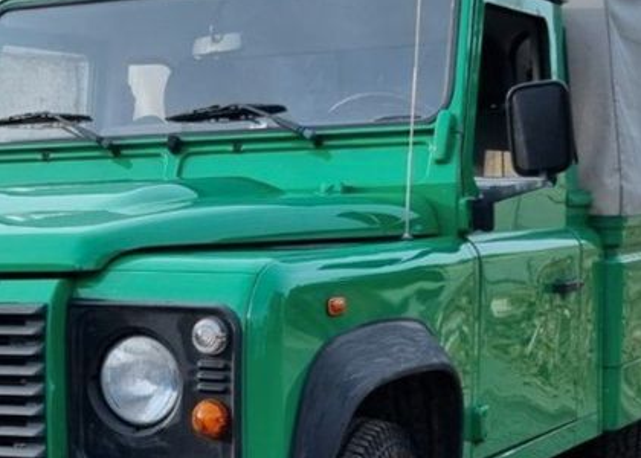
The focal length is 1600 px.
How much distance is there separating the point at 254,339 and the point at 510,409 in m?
1.70

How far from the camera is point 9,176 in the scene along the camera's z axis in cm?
524

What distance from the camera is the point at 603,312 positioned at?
5.88 meters

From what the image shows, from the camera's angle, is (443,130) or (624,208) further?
(624,208)

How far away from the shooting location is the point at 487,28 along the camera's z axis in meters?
5.13

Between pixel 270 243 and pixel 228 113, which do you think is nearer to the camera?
pixel 270 243

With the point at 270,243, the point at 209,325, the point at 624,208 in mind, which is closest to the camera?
the point at 209,325

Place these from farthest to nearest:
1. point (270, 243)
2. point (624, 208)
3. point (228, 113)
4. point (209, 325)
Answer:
point (624, 208) → point (228, 113) → point (270, 243) → point (209, 325)

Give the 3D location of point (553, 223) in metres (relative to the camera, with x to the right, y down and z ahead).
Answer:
(0.79, -0.02, 5.60)

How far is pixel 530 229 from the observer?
5.37m

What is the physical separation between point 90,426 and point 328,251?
842mm

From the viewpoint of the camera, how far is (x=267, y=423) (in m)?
3.52

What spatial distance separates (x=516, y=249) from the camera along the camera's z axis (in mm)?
5073

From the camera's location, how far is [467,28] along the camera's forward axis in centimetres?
493

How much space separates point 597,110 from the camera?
597 centimetres

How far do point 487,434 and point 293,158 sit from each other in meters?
1.01

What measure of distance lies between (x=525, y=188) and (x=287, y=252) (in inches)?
61.5

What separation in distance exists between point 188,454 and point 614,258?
2.75m

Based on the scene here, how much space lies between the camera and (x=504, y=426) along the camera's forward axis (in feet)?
16.2

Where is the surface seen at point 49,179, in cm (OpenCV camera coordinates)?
(-87, -16, 513)

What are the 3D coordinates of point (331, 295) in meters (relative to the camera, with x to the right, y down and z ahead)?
(0.03, 0.16, 3.81)

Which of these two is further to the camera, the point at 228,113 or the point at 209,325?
the point at 228,113

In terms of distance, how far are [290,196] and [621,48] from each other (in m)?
1.96
